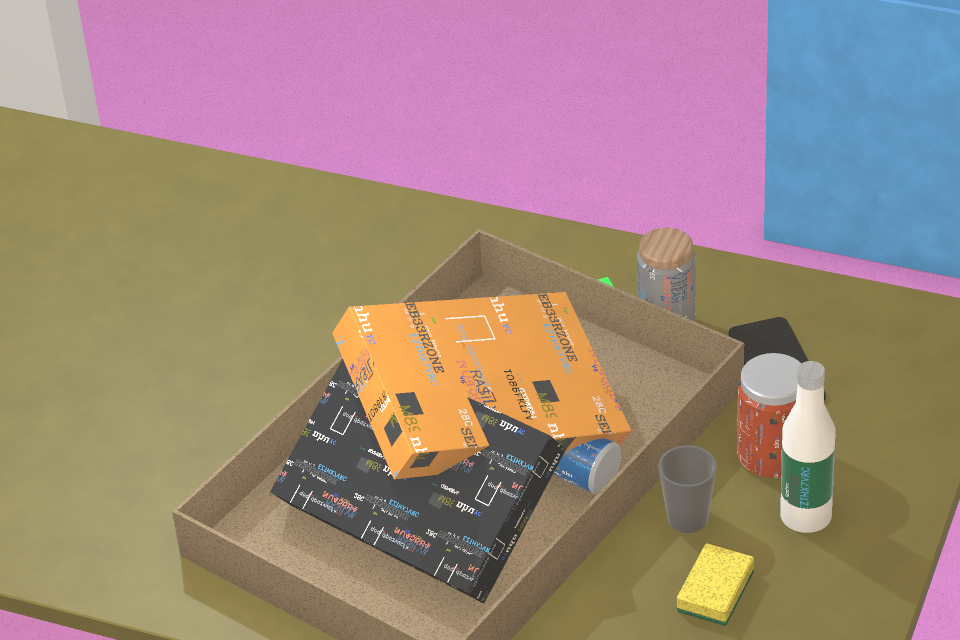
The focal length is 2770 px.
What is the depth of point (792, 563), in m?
3.187
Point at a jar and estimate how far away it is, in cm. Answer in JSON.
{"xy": [765, 411], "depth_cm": 321.3}
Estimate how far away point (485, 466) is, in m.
3.159
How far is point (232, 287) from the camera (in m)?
3.602
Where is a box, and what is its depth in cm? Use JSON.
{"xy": [423, 512], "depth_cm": 316.8}
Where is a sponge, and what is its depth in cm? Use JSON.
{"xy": [715, 584], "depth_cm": 313.5}
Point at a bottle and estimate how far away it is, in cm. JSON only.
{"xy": [808, 455], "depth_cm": 313.8}
